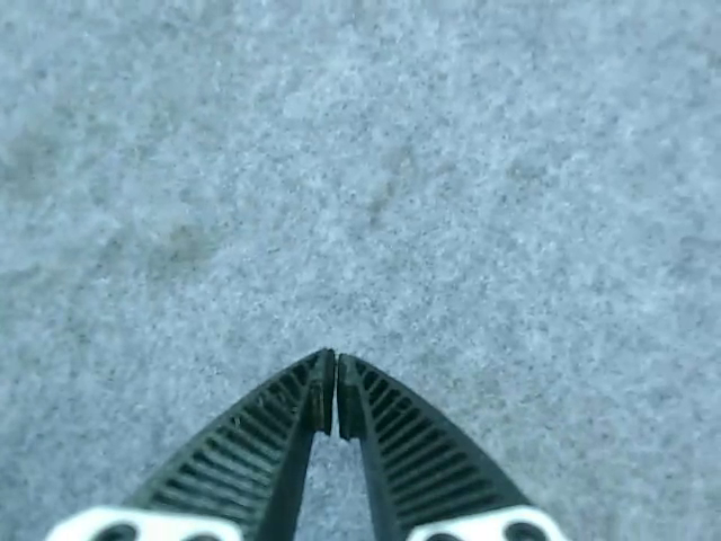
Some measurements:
Q1. Measure the surface at [174, 418] to the surface at [639, 316], straight line.
A1. 12.8 centimeters

Q2. Measure the surface at [207, 162] to the surface at [119, 502], straight line.
A2. 9.7 centimeters

Q3. Measure the surface at [172, 227] to the surface at [544, 390], straight line.
A3. 11.3 centimeters

Q4. Please report the distance between the lens and the surface at [172, 227].
A4. 14.8 centimeters

Q5. I'd like the distance from the camera to the surface at [207, 162].
A5. 15.0 centimeters

Q6. What's the z-distance of the surface at [287, 244] from the camera?
A6. 14.4 centimeters

Q7. Compute the depth of the surface at [174, 418] in camera coordinates.
A7. 13.9 centimeters

